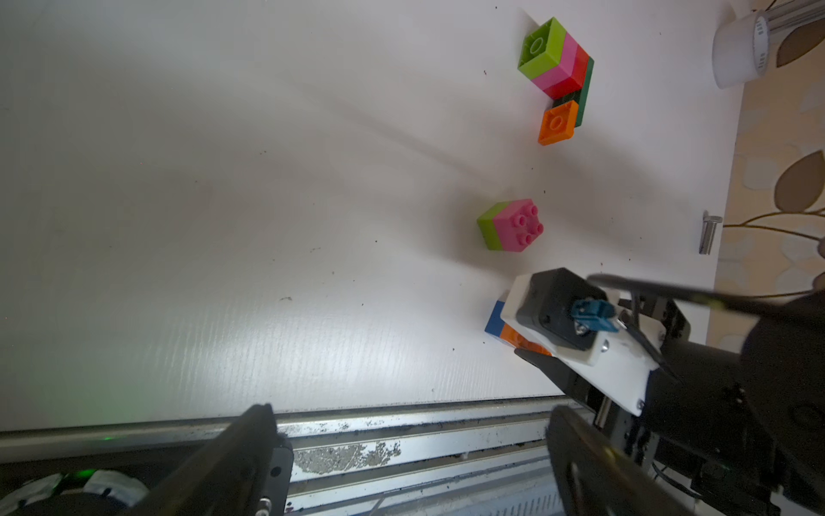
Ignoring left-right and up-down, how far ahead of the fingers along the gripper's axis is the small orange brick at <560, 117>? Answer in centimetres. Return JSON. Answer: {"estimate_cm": 24.3}
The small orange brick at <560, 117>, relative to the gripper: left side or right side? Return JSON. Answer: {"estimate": "right"}
